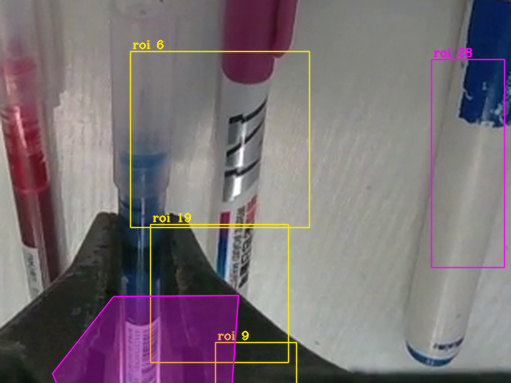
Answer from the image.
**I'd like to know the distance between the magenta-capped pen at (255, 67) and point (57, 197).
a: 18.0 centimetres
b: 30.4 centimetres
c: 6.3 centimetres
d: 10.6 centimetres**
c

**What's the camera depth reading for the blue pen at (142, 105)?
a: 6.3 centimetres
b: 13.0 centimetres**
b

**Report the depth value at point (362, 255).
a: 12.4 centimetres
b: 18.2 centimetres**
b

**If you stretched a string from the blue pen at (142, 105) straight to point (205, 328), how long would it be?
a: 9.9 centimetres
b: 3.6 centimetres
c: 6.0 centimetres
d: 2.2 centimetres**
c

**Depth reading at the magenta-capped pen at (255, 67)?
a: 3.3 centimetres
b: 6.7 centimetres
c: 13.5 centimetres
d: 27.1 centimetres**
c

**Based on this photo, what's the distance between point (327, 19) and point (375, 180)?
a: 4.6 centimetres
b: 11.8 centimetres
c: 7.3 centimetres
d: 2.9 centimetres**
a

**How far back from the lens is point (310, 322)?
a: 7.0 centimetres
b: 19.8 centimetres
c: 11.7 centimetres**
b

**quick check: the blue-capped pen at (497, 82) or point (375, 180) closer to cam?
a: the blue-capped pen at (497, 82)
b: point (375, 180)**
a

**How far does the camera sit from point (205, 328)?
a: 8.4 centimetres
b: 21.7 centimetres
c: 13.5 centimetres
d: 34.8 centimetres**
a

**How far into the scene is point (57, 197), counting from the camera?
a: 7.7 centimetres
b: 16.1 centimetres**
b

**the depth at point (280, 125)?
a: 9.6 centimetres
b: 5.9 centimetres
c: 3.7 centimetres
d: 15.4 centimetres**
d

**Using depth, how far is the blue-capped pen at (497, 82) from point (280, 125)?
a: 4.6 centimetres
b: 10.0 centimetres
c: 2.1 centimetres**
a

